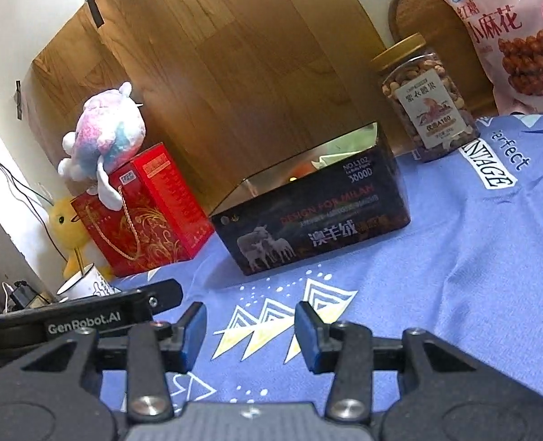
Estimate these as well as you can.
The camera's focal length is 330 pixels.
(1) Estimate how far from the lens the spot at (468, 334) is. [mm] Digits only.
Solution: 166
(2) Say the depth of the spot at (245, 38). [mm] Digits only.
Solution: 469
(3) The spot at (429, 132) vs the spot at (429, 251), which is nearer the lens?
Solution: spot at (429, 251)
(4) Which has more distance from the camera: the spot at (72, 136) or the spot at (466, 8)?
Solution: spot at (72, 136)
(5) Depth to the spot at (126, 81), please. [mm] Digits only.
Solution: 555
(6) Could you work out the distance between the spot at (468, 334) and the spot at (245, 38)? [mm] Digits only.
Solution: 488
